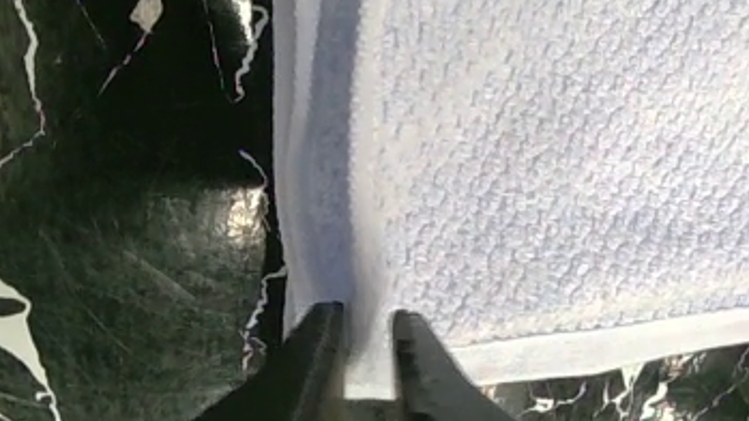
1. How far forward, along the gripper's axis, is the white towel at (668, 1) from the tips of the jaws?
5.4 centimeters.
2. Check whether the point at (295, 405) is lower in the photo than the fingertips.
Yes.
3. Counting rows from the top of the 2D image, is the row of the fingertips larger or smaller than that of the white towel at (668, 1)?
Larger.
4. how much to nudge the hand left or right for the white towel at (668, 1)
5.7 centimeters right.
